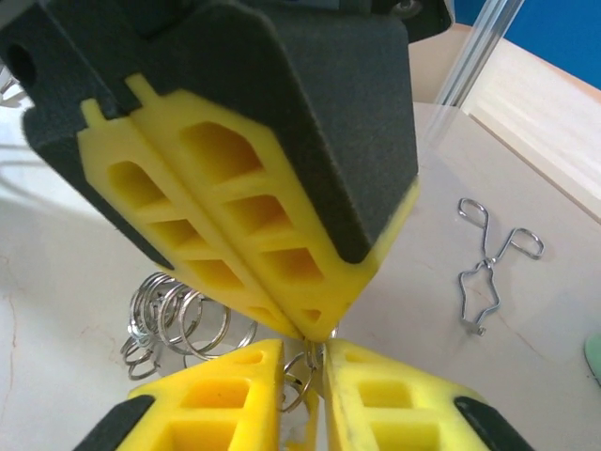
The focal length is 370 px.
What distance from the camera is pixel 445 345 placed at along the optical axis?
11.15 inches

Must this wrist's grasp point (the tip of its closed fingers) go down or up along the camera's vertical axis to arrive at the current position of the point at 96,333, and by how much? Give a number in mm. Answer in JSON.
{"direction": "down", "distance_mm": 32}

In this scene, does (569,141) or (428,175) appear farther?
(569,141)

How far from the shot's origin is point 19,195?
28.5cm

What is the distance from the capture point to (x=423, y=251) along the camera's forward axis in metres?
0.361

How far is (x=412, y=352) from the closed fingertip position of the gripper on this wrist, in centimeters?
20.4

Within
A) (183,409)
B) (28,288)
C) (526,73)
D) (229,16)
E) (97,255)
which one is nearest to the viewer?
(229,16)

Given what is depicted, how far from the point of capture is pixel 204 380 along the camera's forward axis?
2.79 inches

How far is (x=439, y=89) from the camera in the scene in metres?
0.748

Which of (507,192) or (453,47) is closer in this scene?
(507,192)

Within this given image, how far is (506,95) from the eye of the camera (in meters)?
0.659

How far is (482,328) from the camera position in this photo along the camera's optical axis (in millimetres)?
299

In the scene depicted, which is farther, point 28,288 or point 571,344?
point 571,344

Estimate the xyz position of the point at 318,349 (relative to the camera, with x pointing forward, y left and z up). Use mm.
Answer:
(89, -5, -30)

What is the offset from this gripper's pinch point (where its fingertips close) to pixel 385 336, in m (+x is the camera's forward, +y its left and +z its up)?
(0.181, -0.063, -0.049)

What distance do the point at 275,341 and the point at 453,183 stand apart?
0.448 m

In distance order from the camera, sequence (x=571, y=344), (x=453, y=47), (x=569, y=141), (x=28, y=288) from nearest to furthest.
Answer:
(x=28, y=288) < (x=571, y=344) < (x=569, y=141) < (x=453, y=47)

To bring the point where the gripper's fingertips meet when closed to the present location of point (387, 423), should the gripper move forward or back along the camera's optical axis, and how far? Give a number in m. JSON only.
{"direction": "back", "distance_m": 0.036}

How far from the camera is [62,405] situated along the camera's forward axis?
191mm

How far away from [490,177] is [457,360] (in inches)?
13.19

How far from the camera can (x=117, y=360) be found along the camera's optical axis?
0.704ft

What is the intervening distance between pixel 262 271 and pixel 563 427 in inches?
11.83

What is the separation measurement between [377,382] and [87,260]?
0.249 metres

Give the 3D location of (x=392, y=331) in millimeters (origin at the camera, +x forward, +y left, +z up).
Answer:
(280, -72, -80)

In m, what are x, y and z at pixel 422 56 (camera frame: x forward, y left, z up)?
(0.682, -0.230, 0.314)

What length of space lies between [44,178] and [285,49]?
339 millimetres

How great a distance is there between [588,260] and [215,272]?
498 millimetres
